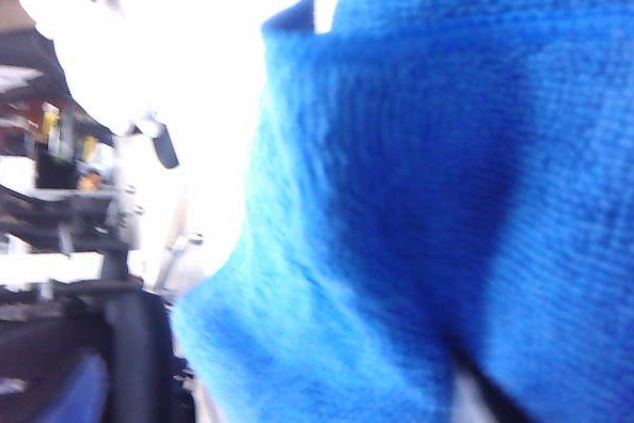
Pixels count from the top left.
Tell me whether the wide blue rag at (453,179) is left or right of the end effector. Right
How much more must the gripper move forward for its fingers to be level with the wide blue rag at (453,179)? 21 mm
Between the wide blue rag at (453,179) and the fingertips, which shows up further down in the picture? The fingertips
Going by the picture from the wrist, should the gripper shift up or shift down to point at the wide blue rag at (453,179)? Up
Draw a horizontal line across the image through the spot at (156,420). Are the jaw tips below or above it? Above
